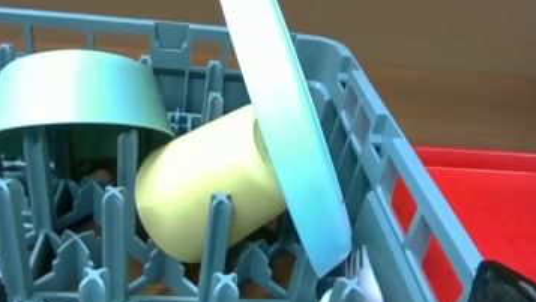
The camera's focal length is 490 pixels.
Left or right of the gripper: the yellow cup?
left

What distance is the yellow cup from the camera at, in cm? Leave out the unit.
26.5

